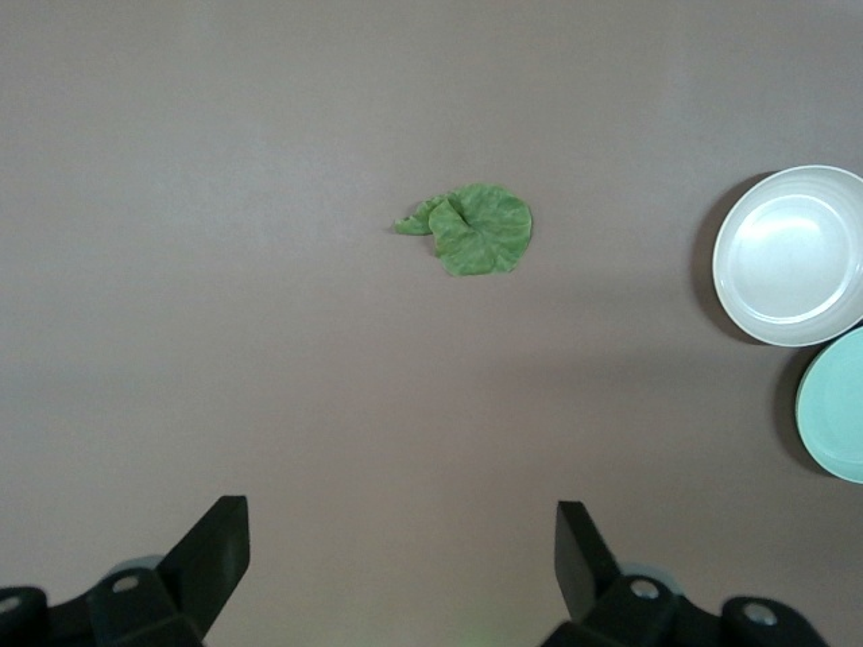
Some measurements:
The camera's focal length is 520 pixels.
To move the pale mint-green plate at [839, 405] onto the spot where the beige-white plate at [790, 255] is, which way and how far in camera left/right, up/down and forward/back? Give it in inches. Count right and up and forward as positive. Return JSON.
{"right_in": -3.1, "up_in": 6.8, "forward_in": -1.2}
In the image, is the green lettuce leaf down or up with respect to the pale mint-green plate at [839, 405]? Return JSON.
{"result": "up"}
Quick one: in the image, is the green lettuce leaf right of the beige-white plate at [790, 255] or left of it? Return JSON.
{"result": "left"}
Does the green lettuce leaf measure wider than 6 inches? Return JSON.
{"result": false}
